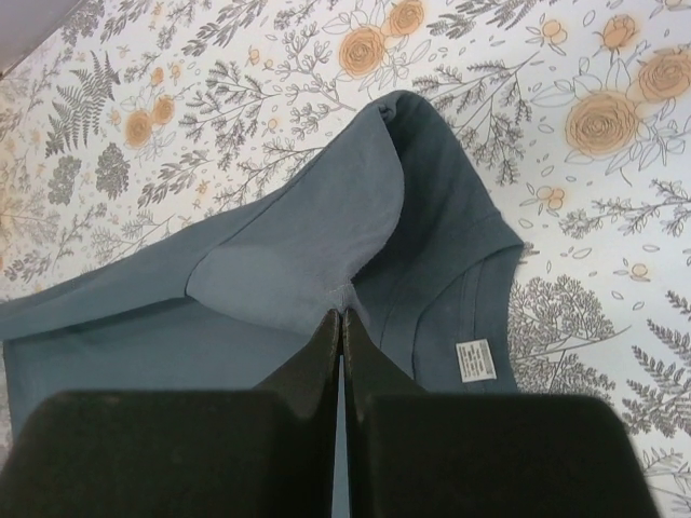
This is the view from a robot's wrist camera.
Q1. Find the distance between the surface at x=490, y=160 and the camera. Use centimeters. Round it.
A1. around 29cm

Q2. Which of the two, the surface at x=484, y=221 or the surface at x=299, y=377, is further from the camera?
A2. the surface at x=484, y=221

Q3. What depth would a depth sensor at the camera report for the surface at x=571, y=164? Use centimeters. Round it.
A3. around 27cm

